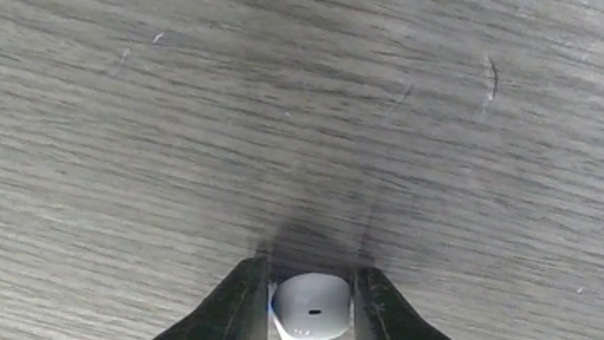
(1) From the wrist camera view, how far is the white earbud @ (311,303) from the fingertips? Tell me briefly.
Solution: About 0.2 inches from the white earbud @ (311,303).
